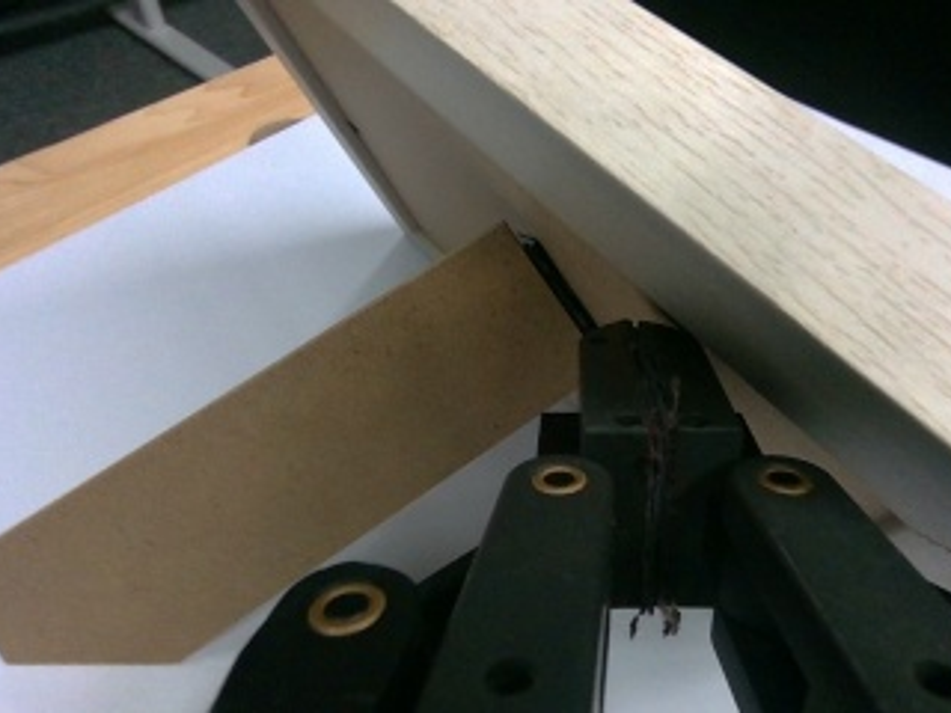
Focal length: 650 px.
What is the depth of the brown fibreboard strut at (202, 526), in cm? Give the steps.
Real span: about 17.9 cm
Edges: (1, 653), (555, 306)
Apparent span = sqrt((555 - 1)^2 + (653 - 306)^2) = 654 px
Distance = focal length * real span / apparent span = 650 * 17.9 / 654 = 17.8 cm
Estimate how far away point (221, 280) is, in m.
0.286
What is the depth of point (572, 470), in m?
0.075
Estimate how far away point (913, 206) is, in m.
0.085
